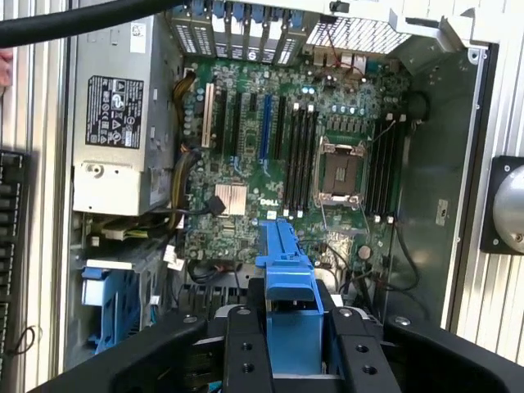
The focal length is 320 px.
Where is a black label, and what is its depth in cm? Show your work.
Position in the image: (115, 98)
Edges: (111, 146), (116, 79)
Span in the image = sqrt((116 - 111)^2 + (146 - 79)^2) = 67 px
Actual span ≈ 6.2 cm
Depth = focal length * actual span / span in the image = 320 * 6.2 / 67 = 29.6 cm
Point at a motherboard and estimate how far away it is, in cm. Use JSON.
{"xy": [286, 139], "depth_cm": 46.4}
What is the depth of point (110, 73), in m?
0.297
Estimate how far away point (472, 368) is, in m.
0.081
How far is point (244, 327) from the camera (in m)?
0.096
